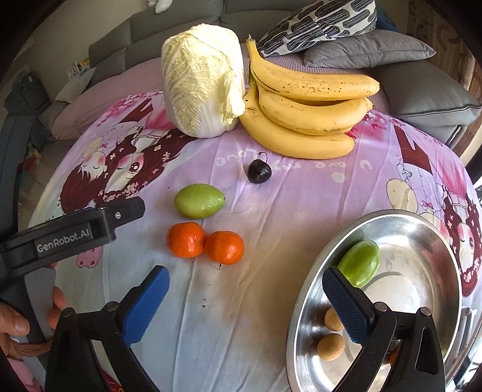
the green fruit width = 0.04 metres
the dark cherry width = 0.03 metres
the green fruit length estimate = 0.05 metres
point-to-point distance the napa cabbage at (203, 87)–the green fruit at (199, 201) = 0.13 metres
